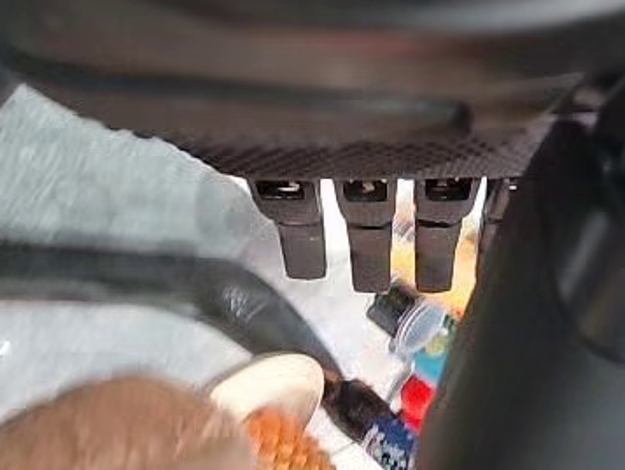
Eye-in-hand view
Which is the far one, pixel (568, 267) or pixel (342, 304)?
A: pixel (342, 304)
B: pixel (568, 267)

A

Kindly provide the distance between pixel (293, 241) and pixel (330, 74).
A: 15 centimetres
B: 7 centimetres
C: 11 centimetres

C

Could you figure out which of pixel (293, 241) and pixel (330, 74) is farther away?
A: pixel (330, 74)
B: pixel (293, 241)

B

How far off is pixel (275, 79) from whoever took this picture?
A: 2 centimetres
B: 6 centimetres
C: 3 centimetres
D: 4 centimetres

B

